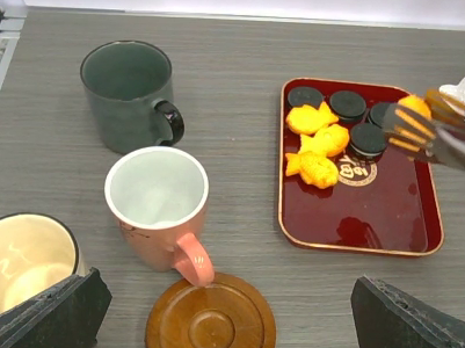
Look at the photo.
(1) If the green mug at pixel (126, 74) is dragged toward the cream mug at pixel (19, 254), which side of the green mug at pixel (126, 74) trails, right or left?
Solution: right
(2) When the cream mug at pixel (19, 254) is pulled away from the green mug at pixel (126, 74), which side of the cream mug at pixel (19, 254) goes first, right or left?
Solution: left
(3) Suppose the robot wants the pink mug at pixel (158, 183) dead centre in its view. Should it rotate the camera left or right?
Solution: left
